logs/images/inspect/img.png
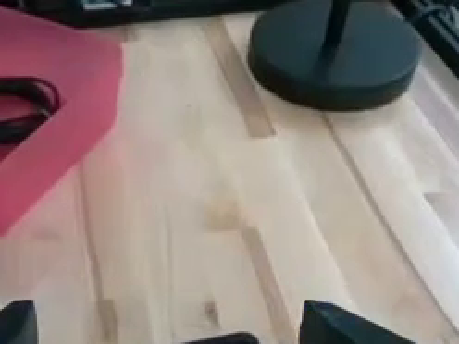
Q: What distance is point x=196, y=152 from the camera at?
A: 50.8cm
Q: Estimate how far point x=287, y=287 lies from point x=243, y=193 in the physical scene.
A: 9.2cm
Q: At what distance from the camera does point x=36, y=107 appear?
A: 52.7cm
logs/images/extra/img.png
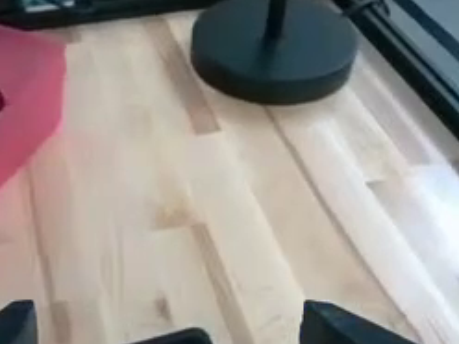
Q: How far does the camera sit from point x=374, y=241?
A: 45.3cm
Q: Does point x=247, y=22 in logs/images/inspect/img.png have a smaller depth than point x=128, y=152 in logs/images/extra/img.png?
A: no
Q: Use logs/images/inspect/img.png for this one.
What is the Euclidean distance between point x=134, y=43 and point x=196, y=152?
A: 17.8cm
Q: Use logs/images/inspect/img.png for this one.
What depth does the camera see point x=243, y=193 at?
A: 47.7cm
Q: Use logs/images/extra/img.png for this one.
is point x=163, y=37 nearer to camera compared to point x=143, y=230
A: no
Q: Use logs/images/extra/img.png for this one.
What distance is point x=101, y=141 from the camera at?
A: 50.7cm
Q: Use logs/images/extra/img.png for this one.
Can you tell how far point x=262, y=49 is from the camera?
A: 58.1cm
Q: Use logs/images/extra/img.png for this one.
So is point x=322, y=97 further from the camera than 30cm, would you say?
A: yes
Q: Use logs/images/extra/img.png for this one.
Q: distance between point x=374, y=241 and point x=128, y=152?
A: 20.3cm
